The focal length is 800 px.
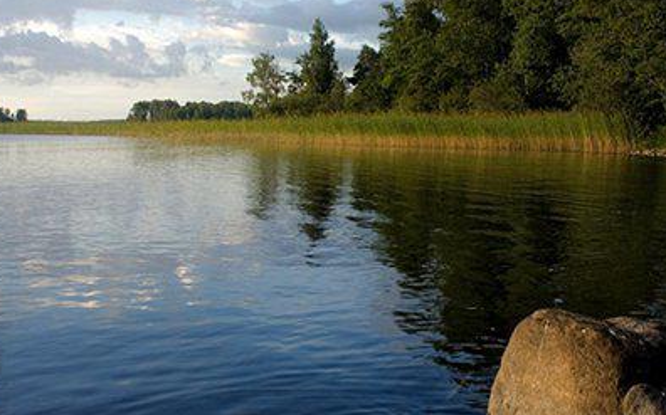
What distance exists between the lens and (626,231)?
861 inches

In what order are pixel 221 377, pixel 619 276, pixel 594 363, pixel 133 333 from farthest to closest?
pixel 619 276, pixel 133 333, pixel 221 377, pixel 594 363

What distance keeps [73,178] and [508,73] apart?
171 feet

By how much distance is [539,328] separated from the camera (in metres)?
8.44

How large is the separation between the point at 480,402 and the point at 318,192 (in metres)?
23.4

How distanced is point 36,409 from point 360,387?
3712 millimetres

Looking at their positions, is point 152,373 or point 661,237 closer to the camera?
point 152,373

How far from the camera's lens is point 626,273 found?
16.4 m

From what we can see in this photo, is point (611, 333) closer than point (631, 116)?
Yes

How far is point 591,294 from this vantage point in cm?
1454

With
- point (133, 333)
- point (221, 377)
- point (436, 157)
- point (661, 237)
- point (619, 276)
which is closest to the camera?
point (221, 377)

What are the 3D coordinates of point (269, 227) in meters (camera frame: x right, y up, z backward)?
(-1.77, -0.57, -22.56)

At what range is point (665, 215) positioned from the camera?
2454 cm

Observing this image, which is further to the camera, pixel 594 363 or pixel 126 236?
pixel 126 236

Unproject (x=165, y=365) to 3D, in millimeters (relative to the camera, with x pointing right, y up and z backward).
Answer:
(-2166, -2046, -10357)

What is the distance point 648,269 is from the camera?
16678 mm

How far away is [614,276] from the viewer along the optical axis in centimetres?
1607

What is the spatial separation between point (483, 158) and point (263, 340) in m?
41.9

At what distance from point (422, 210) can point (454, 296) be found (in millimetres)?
11781

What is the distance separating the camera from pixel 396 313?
1326 centimetres

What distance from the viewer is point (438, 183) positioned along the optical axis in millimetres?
34973

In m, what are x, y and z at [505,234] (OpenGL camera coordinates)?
(4.59, -0.72, -21.46)

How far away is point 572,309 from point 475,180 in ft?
77.0
